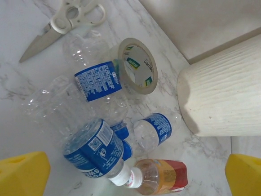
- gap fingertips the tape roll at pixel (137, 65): 28 cm
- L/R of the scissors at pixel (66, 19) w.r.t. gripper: left
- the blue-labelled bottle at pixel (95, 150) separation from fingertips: 11 cm
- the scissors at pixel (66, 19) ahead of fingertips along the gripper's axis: 22 cm
